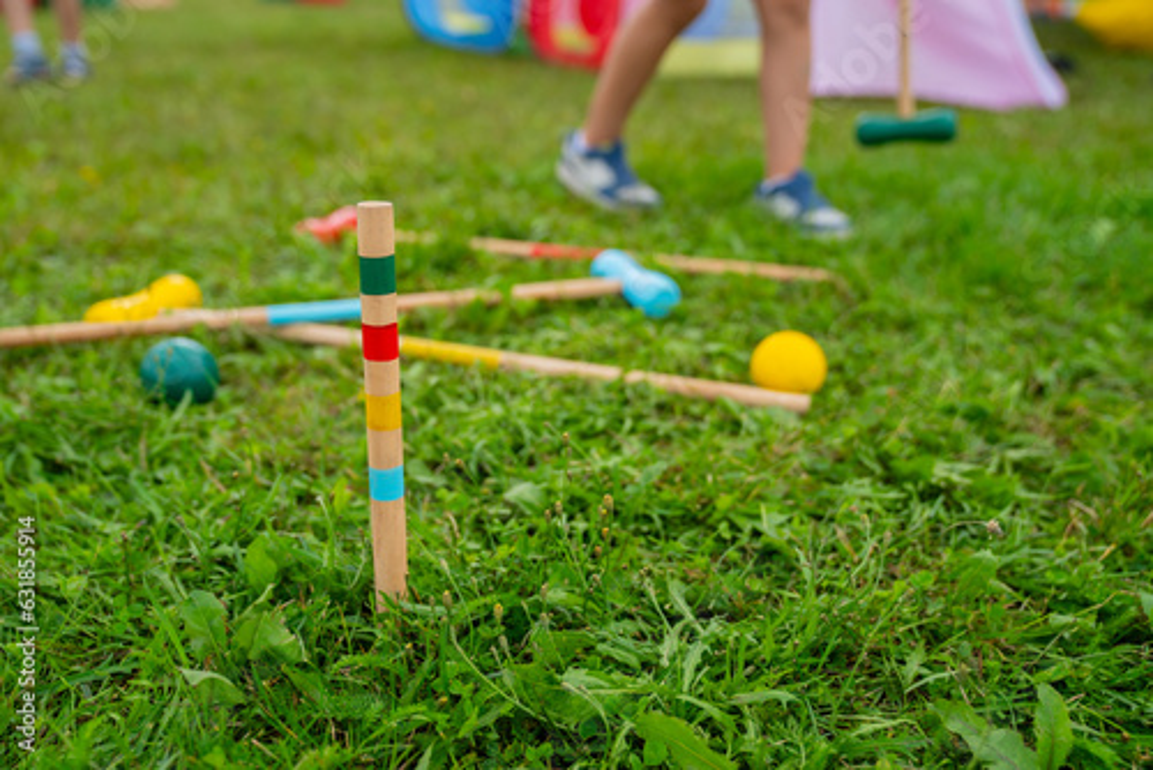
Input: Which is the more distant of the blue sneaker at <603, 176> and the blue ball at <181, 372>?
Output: The blue sneaker
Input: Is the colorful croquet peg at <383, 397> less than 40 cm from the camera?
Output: Nope
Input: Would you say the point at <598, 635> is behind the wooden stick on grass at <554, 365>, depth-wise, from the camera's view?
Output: Nope
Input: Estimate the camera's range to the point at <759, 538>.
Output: About 112.6 cm
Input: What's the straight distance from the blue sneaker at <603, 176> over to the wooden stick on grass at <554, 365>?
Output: About 64.8 cm
